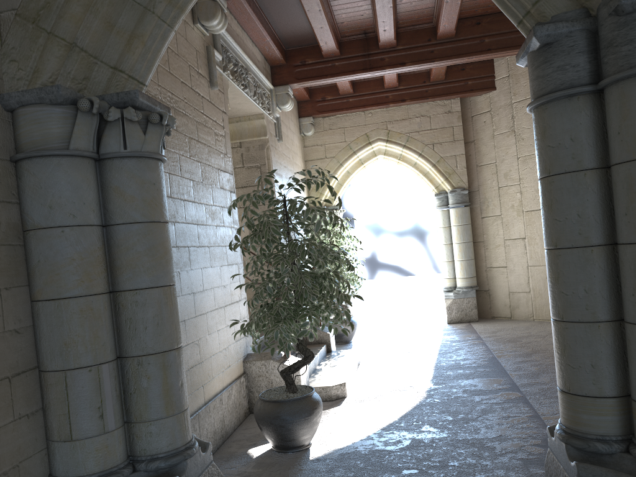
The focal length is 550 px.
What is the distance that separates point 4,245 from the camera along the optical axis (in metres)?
1.74

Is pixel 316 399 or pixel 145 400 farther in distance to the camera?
pixel 316 399

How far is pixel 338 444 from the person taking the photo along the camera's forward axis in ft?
10.5

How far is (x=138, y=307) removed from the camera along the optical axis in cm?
192

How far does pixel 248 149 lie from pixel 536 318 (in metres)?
4.07

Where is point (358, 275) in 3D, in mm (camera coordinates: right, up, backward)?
(470, -131, -6352)

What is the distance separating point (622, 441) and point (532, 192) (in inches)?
216

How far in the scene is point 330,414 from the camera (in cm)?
379

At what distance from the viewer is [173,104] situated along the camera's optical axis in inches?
126

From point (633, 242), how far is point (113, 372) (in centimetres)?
168

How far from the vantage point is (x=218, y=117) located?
399 centimetres

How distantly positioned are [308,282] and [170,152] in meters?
1.07

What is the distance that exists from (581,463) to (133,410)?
1.47 meters

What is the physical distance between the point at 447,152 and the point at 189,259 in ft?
16.2

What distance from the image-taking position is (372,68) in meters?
5.74

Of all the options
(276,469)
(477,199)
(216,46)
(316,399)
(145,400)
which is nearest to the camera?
(145,400)

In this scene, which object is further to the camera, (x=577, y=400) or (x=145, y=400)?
(x=145, y=400)

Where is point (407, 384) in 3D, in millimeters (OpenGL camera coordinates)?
(713, -960, -4400)

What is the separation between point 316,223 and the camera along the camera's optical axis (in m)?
2.97

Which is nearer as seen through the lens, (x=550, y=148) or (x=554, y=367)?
(x=550, y=148)

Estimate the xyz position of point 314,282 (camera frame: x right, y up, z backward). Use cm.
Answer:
(-2, -11, -308)

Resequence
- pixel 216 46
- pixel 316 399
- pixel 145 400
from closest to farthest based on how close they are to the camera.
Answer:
pixel 145 400, pixel 316 399, pixel 216 46

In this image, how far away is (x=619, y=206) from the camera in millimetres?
1595
